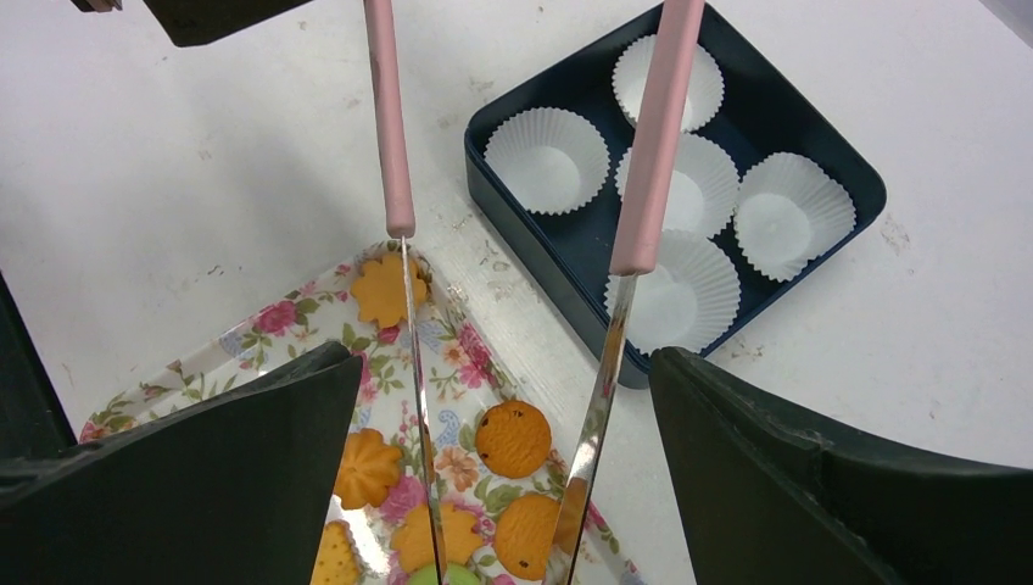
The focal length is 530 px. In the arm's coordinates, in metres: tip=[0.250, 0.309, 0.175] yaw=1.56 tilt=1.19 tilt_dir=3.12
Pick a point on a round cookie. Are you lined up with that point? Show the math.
Round cookie: at (514, 433)
Spot straight below the gripper: (498, 410)
Gap right in the image ≈ 0.009 m
Gap up in the image ≈ -0.012 m
Image right, in the arm's axes = (cos(yaw), sin(yaw)) = (cos(1.56), sin(1.56)) = (0.011, 1.000)
Image up, in the arm's axes = (-sin(yaw), cos(yaw)) = (-1.000, 0.011)
Move = gap right × image right + gap up × image up = 0.009 × (0.011, 1.000) + (-0.012) × (-1.000, 0.011) = (0.012, 0.009) m
Target = tip + move = (0.250, 0.309) + (0.012, 0.009) = (0.262, 0.318) m
Distance to move = √(0.012² + 0.009²) = 0.015 m
Lined up (within 0.02 m)? 0.015 < 0.02, so yes
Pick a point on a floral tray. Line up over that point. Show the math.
Floral tray: at (313, 316)
Spot straight below the gripper: (498, 410)
Gap right in the image ≈ -0.112 m
Gap up in the image ≈ 0.058 m
Image right, in the arm's axes = (cos(yaw), sin(yaw)) = (cos(1.56), sin(1.56)) = (0.011, 1.000)
Image up, in the arm's axes = (-sin(yaw), cos(yaw)) = (-1.000, 0.011)
Move = gap right × image right + gap up × image up = -0.112 × (0.011, 1.000) + 0.058 × (-1.000, 0.011) = (-0.059, -0.111) m
Target = tip + move = (0.250, 0.309) + (-0.059, -0.111) = (0.191, 0.198) m
Distance to move = √((-0.059)² + (-0.111)²) = 0.126 m
Lined up before moving (within 0.02 m)? 0.126 ≥ 0.02, so no
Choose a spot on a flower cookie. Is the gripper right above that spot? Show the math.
Flower cookie: at (367, 472)
Spot straight below the gripper: (498, 410)
Gap right in the image ≈ -0.070 m
Gap up in the image ≈ -0.032 m
Image right, in the arm's axes = (cos(yaw), sin(yaw)) = (cos(1.56), sin(1.56)) = (0.011, 1.000)
Image up, in the arm's axes = (-sin(yaw), cos(yaw)) = (-1.000, 0.011)
Move = gap right × image right + gap up × image up = -0.070 × (0.011, 1.000) + (-0.032) × (-1.000, 0.011) = (0.031, -0.070) m
Target = tip + move = (0.250, 0.309) + (0.031, -0.070) = (0.281, 0.239) m
Distance to move = √(0.031² + (-0.070)²) = 0.077 m
Lined up (within 0.02 m)? 0.077 ≥ 0.02, so no
